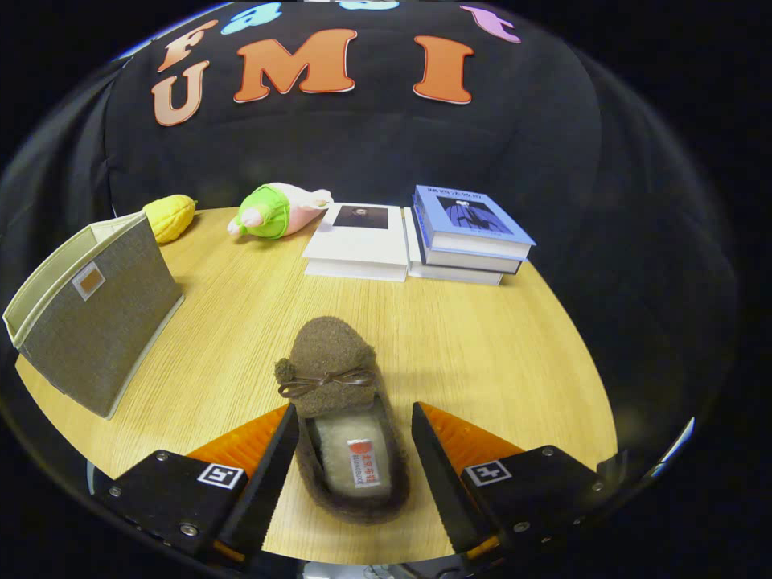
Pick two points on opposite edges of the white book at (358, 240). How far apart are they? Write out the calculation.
Actual size ≈ 16.2 cm
Opposite edges: (312, 237), (405, 244)
Size in pixels = √((405 - 312)² + (244 - 237)²) = 93 px
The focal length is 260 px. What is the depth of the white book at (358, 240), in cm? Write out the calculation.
Depth = focal length · actual size / size in pixels = 260 · 16.2 / 93 = 45.3 cm
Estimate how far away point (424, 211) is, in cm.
40.6
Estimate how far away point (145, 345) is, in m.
0.28
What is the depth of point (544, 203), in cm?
62.2
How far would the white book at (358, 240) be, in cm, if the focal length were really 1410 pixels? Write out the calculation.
Depth = focal length · actual size / size in pixels = 1410 · 16.2 / 93 = 245.6 cm
